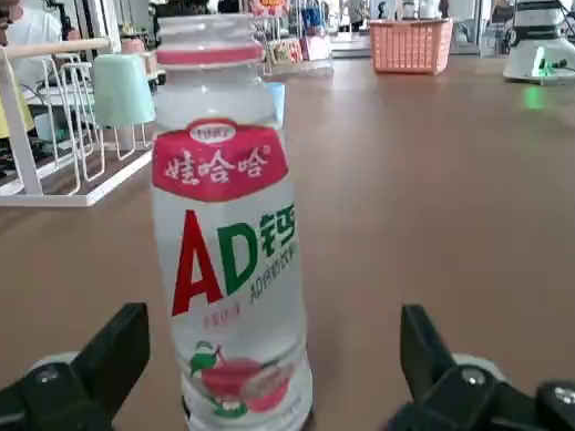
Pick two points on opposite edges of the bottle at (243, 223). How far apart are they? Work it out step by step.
Physical size ≈ 5.5 cm
Edge pixels: (155, 232), (294, 218)
Size in the image = √((294 − 155)² + (232 − 218)²) = 140 px
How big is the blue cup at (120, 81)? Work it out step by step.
Physical size ≈ 8.6 cm
Edge pixels: (116, 55), (127, 125)
Size in the image = √((127 − 116)² + (125 − 55)²) = 71 px
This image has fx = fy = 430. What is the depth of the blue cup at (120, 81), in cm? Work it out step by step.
Depth = focal length × physical size ÷ size in the image = 430 × 8.6 ÷ 71 = 52.1 cm
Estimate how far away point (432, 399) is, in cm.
8.6
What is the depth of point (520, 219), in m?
0.415
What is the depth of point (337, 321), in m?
0.291
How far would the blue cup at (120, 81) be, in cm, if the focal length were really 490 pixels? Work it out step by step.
Depth = focal length × physical size ÷ size in the image = 490 × 8.6 ÷ 71 = 59.4 cm
